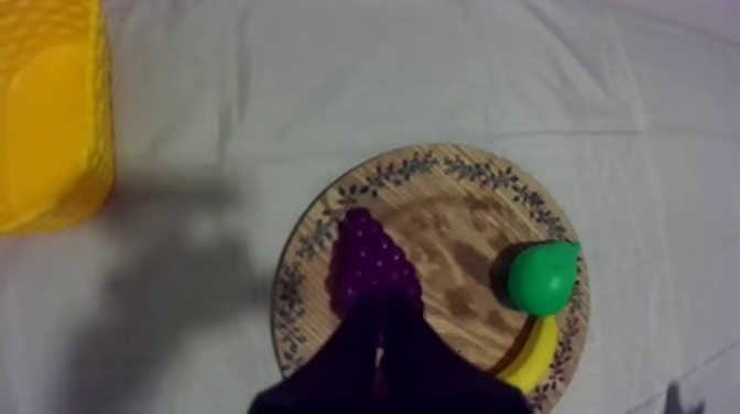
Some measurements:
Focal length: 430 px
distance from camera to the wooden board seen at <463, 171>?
Close to 0.410 m.

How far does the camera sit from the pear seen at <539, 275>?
Around 0.362 m.

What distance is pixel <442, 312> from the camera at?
Roughly 0.396 m from the viewpoint.

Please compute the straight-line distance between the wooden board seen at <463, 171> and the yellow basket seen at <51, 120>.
roughly 0.430 m

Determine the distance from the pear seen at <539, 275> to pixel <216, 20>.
About 0.409 m.

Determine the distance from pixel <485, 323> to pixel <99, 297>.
About 0.376 m apart.

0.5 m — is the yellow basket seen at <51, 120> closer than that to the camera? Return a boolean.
True

